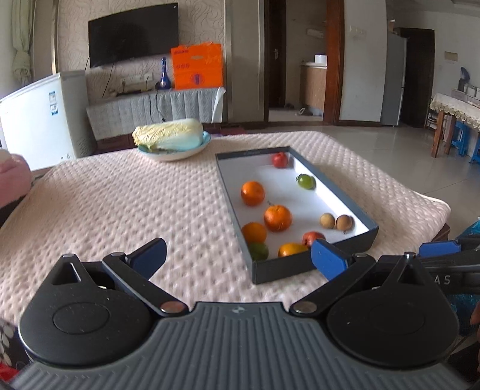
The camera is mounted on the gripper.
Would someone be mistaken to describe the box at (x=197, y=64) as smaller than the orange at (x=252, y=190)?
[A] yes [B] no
A
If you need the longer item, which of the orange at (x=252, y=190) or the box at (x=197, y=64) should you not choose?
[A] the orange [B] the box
A
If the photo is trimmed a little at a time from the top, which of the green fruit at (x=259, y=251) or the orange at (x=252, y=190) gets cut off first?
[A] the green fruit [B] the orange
B
